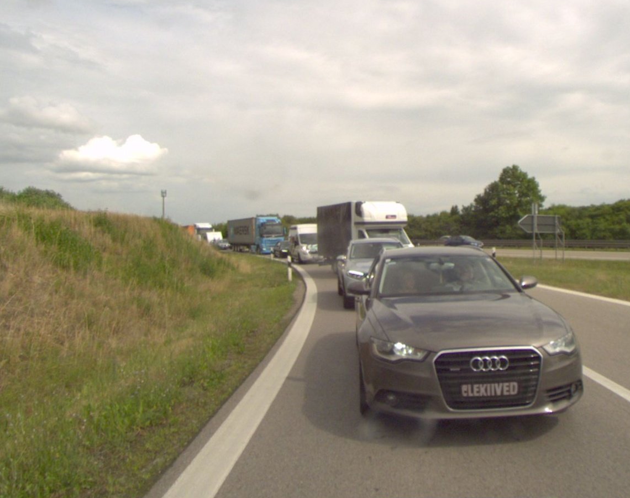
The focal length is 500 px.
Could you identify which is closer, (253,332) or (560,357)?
(560,357)

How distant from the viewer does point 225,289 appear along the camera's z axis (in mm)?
19126

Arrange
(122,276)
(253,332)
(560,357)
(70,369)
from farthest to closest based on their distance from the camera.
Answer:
(122,276)
(253,332)
(70,369)
(560,357)

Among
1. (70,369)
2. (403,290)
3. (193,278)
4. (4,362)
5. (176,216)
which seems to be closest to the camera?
(403,290)

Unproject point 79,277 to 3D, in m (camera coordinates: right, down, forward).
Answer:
(-5.47, 0.67, 12.94)

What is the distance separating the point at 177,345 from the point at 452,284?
5.71 m

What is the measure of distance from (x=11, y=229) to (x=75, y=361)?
20.1 ft

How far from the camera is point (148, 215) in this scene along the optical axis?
3255cm

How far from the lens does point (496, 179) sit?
72696mm

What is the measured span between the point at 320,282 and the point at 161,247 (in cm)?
681

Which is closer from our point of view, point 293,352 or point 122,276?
point 293,352

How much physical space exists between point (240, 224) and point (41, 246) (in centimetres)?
4876

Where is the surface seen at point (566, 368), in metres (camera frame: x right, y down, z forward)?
(1.97, 0.93, 3.68)

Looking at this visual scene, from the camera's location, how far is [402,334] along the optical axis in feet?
13.3

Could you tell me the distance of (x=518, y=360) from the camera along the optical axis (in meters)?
3.54

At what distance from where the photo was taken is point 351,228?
2096 centimetres

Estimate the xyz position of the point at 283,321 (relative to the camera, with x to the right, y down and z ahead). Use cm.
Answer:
(-59, 159, 1122)

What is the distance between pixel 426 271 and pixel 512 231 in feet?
233

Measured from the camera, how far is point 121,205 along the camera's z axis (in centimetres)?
2672

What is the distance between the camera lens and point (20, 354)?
8474 millimetres

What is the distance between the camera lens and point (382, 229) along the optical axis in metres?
20.3

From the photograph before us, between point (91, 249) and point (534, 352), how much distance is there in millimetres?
15281

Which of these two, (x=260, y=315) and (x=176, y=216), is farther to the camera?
(x=176, y=216)
